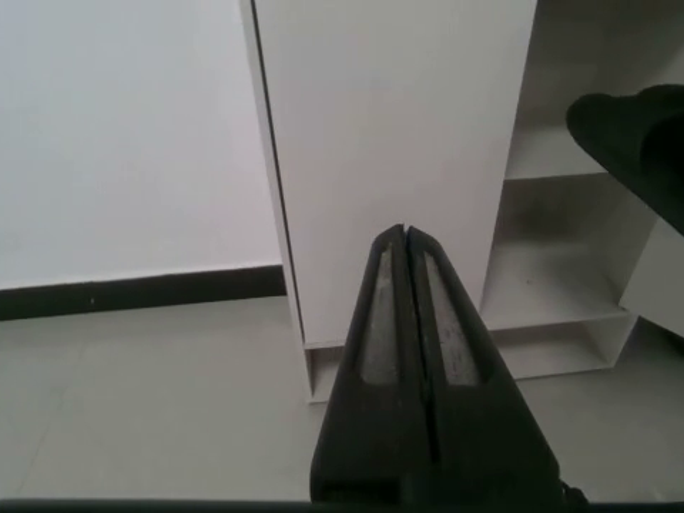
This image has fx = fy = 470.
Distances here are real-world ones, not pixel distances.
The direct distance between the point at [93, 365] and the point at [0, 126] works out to 33 centimetres.
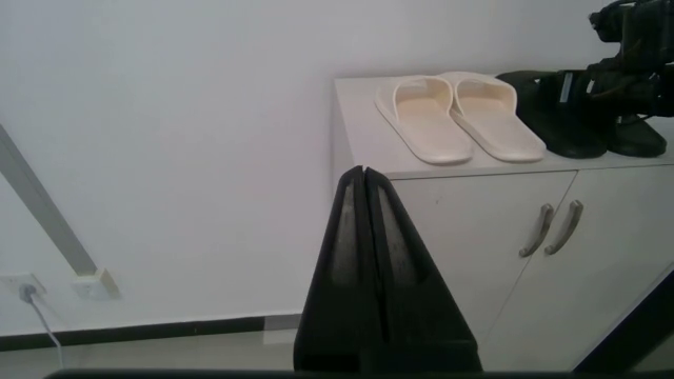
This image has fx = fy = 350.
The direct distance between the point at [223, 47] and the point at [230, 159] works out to 17 centimetres.
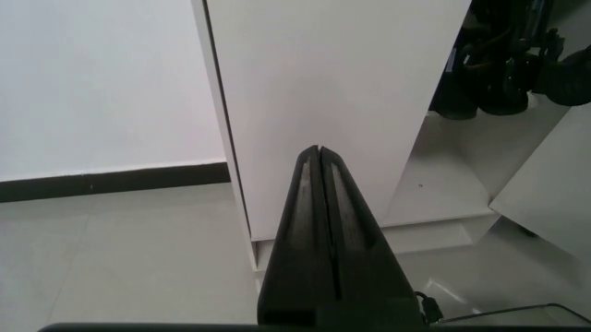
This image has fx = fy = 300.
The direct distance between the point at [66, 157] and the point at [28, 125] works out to 8 centimetres.
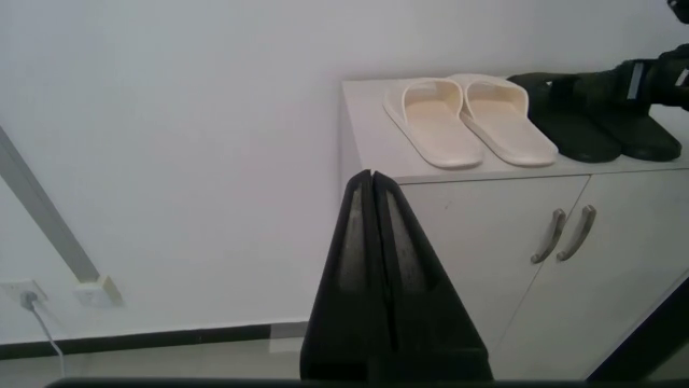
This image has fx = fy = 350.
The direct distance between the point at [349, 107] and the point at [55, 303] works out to 73 centimetres.
